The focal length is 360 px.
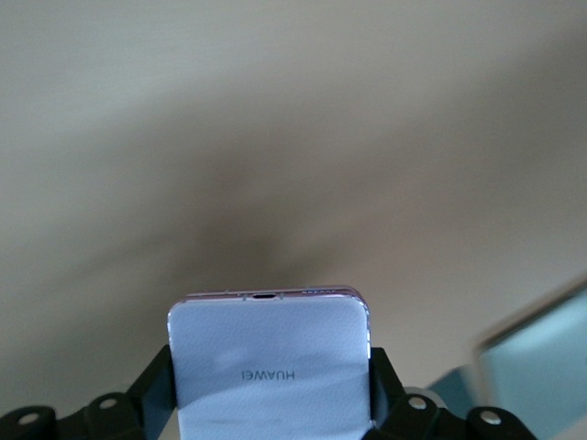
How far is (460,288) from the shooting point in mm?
353

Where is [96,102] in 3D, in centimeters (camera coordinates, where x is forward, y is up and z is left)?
(21.3, 7.4, 12.1)

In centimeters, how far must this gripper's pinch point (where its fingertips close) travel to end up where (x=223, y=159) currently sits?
14.0

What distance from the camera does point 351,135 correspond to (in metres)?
0.27

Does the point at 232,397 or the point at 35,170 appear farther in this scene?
the point at 35,170

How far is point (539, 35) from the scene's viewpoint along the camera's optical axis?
0.29m

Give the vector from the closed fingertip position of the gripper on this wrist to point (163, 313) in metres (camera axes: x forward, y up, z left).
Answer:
(0.106, -0.006, 0.091)

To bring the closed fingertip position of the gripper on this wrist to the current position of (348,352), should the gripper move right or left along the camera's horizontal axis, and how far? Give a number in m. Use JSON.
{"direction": "right", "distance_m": 0.030}

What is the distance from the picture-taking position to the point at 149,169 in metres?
0.23

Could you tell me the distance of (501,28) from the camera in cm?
27.4

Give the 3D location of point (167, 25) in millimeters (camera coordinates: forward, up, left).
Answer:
(210, 119, 77)

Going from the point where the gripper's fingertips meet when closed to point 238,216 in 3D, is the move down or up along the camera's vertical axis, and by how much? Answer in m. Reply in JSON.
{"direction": "up", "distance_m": 0.068}

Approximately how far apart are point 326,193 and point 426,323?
18.1 centimetres

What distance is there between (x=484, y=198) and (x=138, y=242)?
295 millimetres

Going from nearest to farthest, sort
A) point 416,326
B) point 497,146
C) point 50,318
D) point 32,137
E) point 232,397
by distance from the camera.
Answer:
point 232,397, point 32,137, point 50,318, point 497,146, point 416,326

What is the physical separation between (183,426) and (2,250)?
7.03 inches

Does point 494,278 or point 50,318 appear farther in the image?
point 494,278

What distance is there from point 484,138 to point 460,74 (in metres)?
0.06

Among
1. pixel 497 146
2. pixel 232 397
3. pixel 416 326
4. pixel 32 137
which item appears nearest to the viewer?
pixel 232 397

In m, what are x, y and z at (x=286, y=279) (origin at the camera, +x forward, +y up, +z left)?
(0.292, -0.045, 0.008)

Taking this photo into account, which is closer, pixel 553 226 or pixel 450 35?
pixel 450 35

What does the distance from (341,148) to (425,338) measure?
0.22 meters

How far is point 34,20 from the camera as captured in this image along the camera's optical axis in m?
0.19

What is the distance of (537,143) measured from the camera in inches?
12.66

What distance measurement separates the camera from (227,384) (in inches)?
5.36

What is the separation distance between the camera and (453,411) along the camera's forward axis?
412 mm

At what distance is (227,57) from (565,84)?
292 mm
